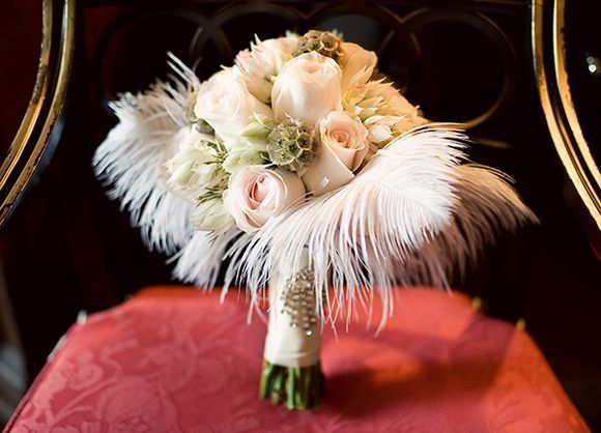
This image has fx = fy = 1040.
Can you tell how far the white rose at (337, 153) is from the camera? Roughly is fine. Close to 75 cm.
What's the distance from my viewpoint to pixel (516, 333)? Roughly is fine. About 97 cm.
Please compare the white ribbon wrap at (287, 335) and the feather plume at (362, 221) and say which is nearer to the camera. The feather plume is in front.
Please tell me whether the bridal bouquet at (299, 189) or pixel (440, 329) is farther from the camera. Pixel (440, 329) is further away.
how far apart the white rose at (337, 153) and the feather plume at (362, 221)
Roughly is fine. The distance is about 5 cm.
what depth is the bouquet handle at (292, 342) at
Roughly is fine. Maybe 87 cm.
